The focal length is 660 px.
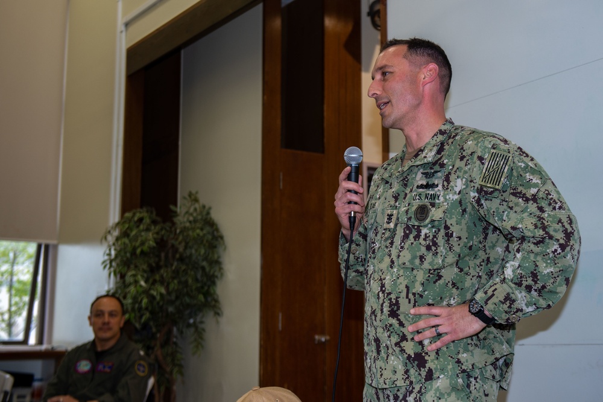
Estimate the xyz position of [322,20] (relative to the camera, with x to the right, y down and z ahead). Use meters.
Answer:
(0.17, -1.47, 5.38)

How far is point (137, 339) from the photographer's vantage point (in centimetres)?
519

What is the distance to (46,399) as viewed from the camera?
4.11 meters

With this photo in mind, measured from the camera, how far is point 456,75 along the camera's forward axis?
2.57 meters

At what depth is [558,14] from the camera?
7.13ft

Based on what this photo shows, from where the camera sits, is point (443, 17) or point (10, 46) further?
point (10, 46)

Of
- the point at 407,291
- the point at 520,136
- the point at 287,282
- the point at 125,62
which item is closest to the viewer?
the point at 407,291

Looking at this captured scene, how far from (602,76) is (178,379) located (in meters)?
4.46

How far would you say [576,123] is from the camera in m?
2.08

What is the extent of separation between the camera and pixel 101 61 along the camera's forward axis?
20.6 feet

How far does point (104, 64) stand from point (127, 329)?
2508 mm

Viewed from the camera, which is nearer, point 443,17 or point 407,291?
point 407,291

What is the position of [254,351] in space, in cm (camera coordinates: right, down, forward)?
(-34, 108, 473)

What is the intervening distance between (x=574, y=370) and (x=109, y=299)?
10.8ft

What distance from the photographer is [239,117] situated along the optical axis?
17.3ft

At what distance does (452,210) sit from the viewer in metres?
1.69

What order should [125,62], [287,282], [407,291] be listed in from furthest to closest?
1. [125,62]
2. [287,282]
3. [407,291]

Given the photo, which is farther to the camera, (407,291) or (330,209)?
(330,209)

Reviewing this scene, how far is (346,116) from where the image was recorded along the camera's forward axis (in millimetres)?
5371

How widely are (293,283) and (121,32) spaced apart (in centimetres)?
290

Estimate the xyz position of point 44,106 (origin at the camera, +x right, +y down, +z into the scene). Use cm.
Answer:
(-262, -96, 672)

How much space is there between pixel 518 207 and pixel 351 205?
488 millimetres

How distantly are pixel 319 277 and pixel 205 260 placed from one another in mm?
902
